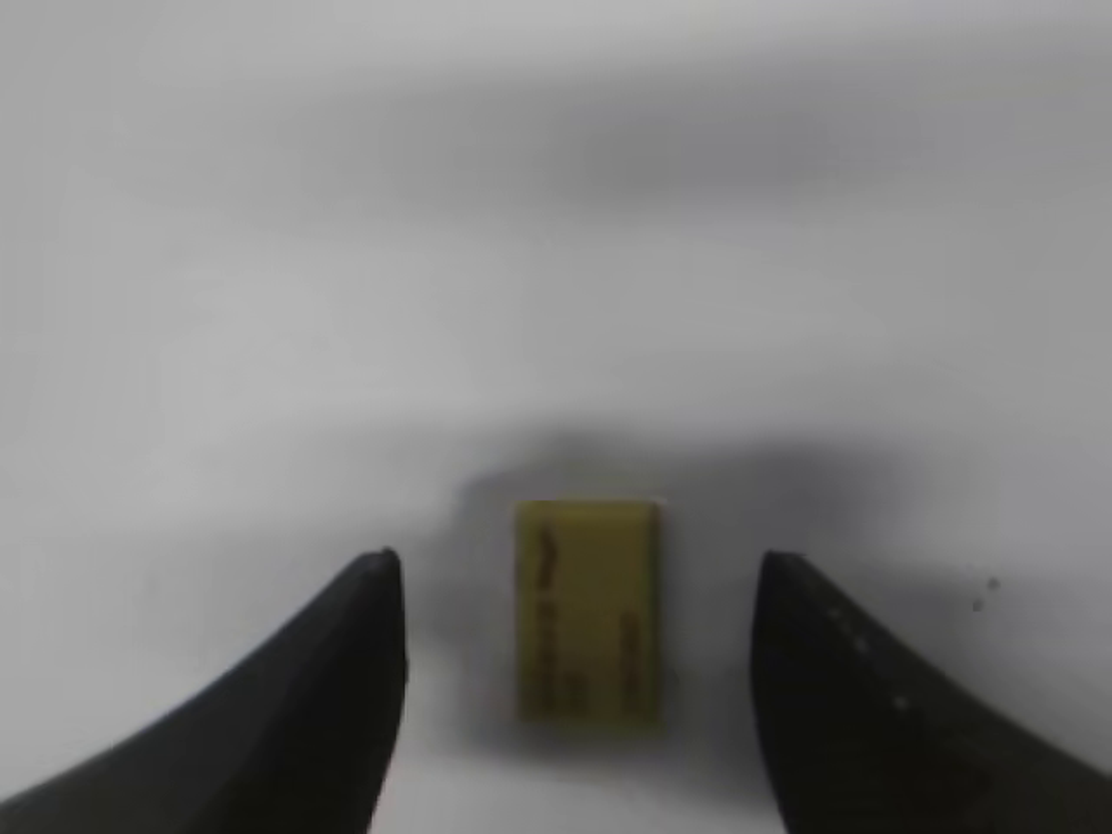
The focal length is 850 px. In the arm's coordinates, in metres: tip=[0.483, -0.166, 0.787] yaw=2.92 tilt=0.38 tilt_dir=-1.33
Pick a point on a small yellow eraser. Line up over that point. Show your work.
Small yellow eraser: at (588, 607)
Spot straight below the gripper: (584, 590)
Error right in the picture ≈ 0.000 m
Error up in the picture ≈ -0.002 m
Picture right, in the arm's axes = (cos(yaw), sin(yaw)) = (cos(2.92), sin(2.92)) = (-0.976, 0.220)
Picture up, in the arm's axes = (-sin(yaw), cos(yaw)) = (-0.220, -0.976)
Move = error right × picture right + error up × picture up = 0.000 × (-0.976, 0.220) + (-0.002) × (-0.220, -0.976) = (0.000, 0.002) m
New position = tip + move = (0.483, -0.166) + (0.000, 0.002) = (0.483, -0.164) m
Length of the move = √(0.000² + 0.002²) = 0.002 m
Lined up already (within 0.02 m)? 0.002 < 0.02, so yes
